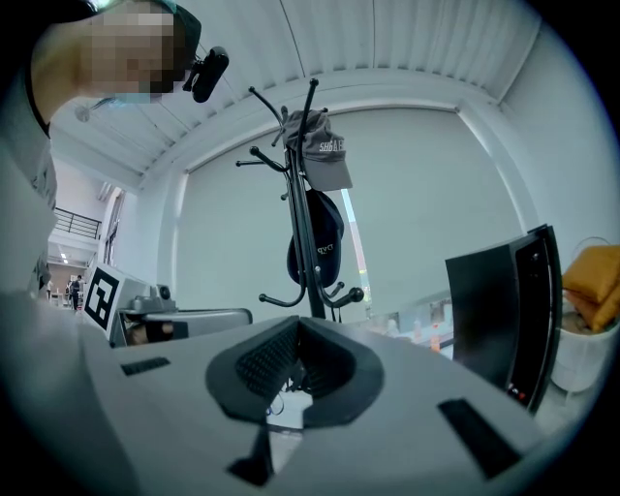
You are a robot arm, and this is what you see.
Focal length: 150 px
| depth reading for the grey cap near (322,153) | 0.314 meters |
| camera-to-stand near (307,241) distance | 0.319 meters |
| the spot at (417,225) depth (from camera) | 0.828 meters |
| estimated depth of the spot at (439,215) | 0.802 meters |
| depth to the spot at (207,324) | 0.119 meters |
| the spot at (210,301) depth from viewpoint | 1.085 meters |
